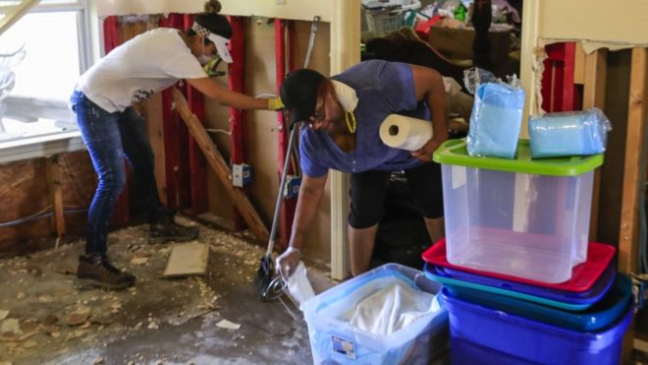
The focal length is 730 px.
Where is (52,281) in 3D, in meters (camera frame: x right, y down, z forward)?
(-1.35, 0.49, 3.64)

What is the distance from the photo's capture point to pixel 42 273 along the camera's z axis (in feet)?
12.2

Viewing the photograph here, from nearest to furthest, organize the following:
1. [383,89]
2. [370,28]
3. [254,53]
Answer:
1. [383,89]
2. [254,53]
3. [370,28]

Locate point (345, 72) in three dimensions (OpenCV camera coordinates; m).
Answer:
(0.08, -0.43, 2.87)

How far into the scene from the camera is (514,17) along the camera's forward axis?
4.97 metres

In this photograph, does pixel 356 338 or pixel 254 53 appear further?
pixel 254 53

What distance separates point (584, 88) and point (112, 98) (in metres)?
2.15

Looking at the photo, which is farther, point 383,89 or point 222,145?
point 222,145

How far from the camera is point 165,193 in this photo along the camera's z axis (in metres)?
4.54

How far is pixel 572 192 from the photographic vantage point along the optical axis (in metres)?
2.09

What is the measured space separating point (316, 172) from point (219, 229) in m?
1.52

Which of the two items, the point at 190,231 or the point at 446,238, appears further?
the point at 190,231

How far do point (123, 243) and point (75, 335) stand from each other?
1.07m

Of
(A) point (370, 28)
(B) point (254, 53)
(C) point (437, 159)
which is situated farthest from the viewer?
(A) point (370, 28)

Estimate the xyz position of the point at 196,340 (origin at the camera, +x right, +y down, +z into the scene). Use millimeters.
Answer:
(-527, 655, 3043)

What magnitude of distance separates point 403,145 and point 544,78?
0.56m

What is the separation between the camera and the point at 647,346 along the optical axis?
8.70 ft

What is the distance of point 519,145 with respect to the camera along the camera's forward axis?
231 cm

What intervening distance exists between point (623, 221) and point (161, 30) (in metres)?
2.17

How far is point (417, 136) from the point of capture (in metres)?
2.66

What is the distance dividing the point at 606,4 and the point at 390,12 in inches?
91.6

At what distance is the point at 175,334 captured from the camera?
3.10 meters

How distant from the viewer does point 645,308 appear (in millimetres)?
2682
